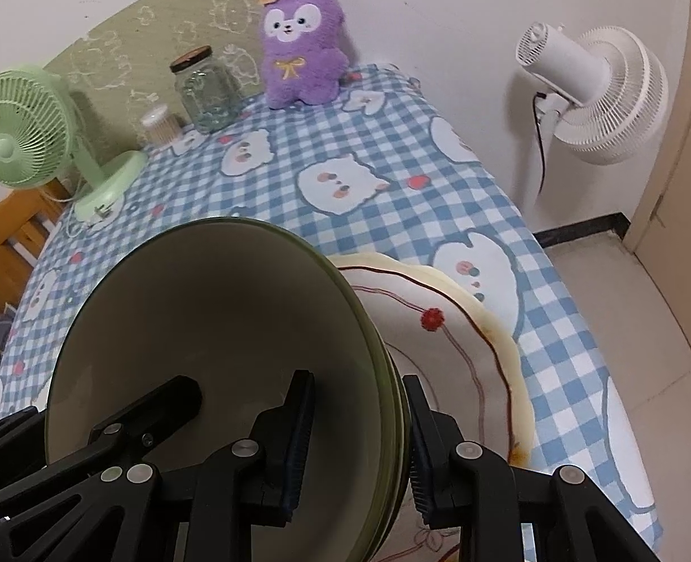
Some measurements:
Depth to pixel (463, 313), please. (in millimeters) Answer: Somewhere near 173 millimeters.
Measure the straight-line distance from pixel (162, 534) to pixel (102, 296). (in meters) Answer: approx 0.092 meters
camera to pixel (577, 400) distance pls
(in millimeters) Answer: About 173 millimeters from the camera.
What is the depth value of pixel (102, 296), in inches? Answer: Pixel (102, 296) sits about 4.3 inches away.
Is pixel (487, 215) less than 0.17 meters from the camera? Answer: no
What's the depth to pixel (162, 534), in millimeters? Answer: 55 millimeters or so.
